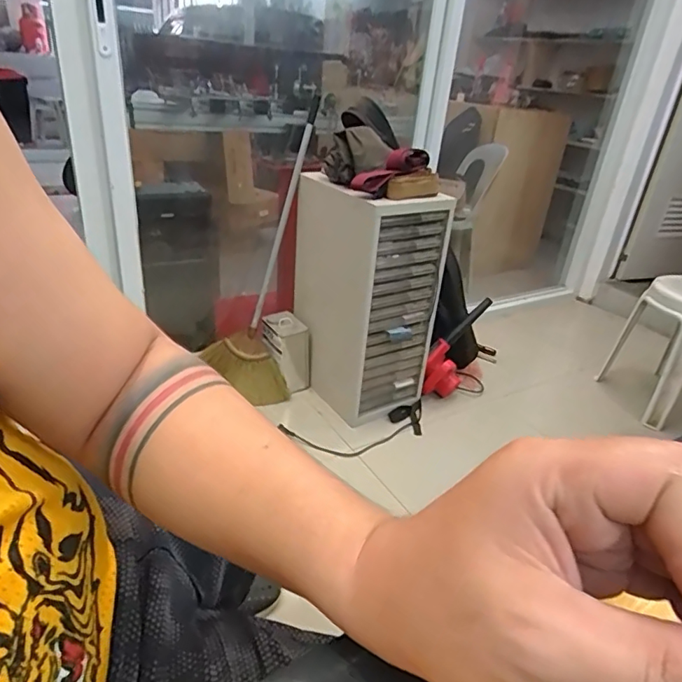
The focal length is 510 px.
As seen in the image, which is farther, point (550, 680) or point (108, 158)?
point (108, 158)

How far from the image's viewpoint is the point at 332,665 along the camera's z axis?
0.233 m

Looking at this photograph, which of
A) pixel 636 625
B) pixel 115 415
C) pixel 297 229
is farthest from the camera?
pixel 297 229

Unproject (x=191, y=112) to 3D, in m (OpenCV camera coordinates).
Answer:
(-0.480, -0.734, 1.633)

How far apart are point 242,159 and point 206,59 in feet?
3.475

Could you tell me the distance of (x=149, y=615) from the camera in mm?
397

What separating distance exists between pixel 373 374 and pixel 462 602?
142.3cm

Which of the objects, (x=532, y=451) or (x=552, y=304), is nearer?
(x=532, y=451)

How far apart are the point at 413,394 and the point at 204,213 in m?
0.889

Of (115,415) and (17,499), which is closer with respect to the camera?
(17,499)

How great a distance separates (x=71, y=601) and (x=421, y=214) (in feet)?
4.075

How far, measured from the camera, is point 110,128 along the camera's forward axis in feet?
4.246

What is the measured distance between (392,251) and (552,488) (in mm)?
1276

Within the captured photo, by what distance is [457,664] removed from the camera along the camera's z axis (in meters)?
0.169

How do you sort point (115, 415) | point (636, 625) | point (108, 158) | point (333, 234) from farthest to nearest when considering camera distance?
point (333, 234) → point (108, 158) → point (115, 415) → point (636, 625)

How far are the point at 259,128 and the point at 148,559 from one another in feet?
6.196

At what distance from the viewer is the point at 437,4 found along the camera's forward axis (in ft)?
5.811

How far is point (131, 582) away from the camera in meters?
0.406

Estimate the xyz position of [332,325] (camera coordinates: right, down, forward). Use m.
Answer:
(-0.028, -0.048, 1.634)

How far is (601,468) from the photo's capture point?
0.159m

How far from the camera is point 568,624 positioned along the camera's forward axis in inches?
6.05

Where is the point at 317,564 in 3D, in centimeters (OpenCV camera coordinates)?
(-1.0, 10.0, 22.7)

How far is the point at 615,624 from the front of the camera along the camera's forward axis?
0.152 metres
